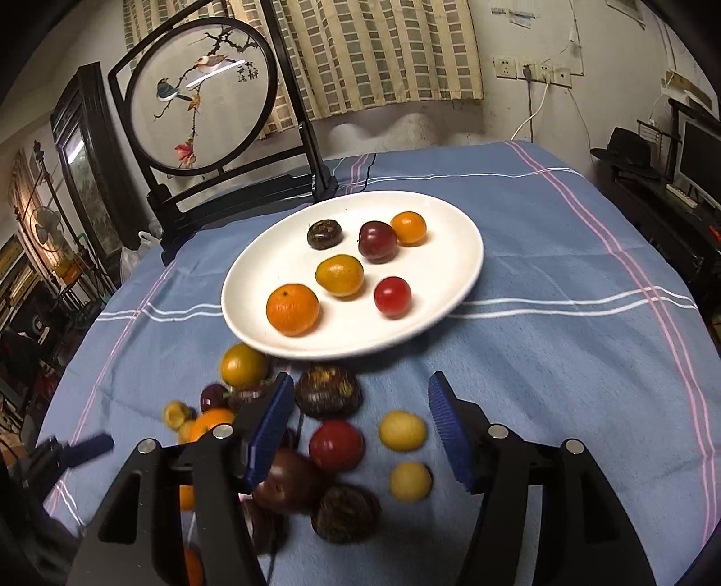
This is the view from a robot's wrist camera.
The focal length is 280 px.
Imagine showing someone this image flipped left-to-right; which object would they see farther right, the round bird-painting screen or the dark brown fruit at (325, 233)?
the round bird-painting screen

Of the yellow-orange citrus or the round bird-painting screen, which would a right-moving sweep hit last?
the yellow-orange citrus

